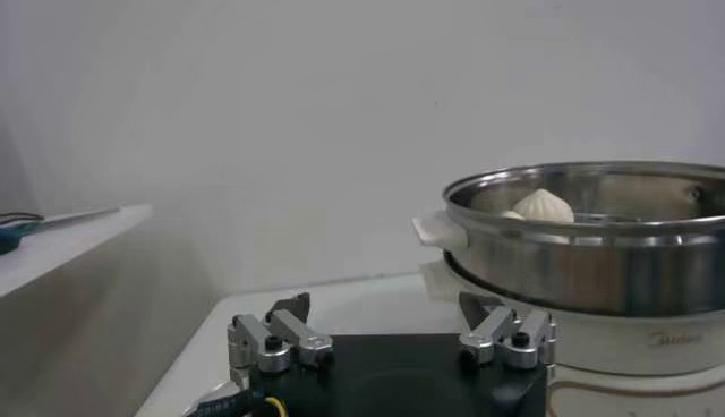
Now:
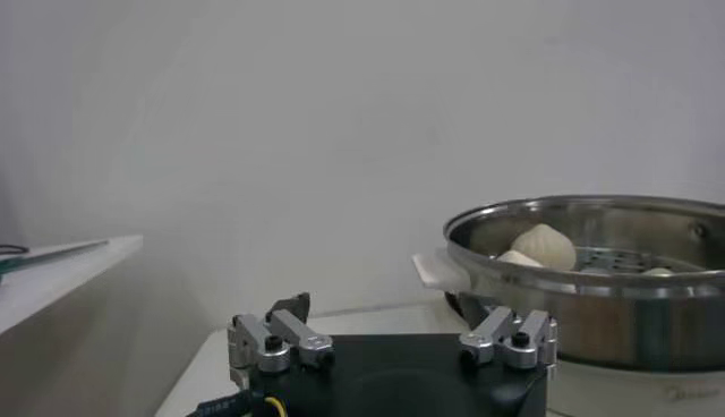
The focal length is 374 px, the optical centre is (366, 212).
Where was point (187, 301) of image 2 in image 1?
[194, 271]
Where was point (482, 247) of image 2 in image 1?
[481, 209]
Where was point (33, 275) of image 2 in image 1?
[46, 239]
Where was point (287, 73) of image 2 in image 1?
[289, 42]
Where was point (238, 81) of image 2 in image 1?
[240, 50]
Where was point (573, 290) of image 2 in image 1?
[567, 241]
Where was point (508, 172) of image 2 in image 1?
[509, 143]
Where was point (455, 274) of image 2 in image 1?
[453, 233]
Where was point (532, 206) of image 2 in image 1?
[533, 173]
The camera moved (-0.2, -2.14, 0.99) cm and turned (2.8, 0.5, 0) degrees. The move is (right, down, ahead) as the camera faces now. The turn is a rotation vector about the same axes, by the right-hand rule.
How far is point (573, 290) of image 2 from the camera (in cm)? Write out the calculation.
Match in image 1: (567, 241)
Lens distortion: small
Without the rotation = (567, 241) rotated by (-2.8, -0.5, 0) degrees = (564, 259)
Parallax in y = 259 - 290 = -31 px
Pixels from centre = 259 - 212 = 47 px
Depth = (focal length * move down - pixels from centre * move ahead) / parallax = (374 * (-2.14) - 47 * 0.99) / (-31) = (-800.36 - 46.53) / (-31) = -846.89 / (-31) = 27.3 cm
